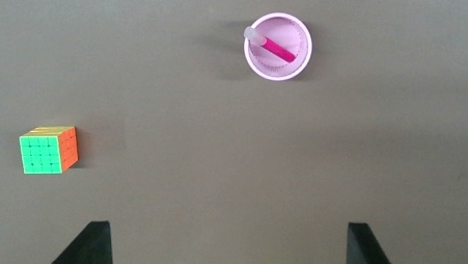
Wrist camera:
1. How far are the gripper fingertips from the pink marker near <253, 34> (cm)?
38.9 centimetres.
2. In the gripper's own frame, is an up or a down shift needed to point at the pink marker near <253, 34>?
Up.
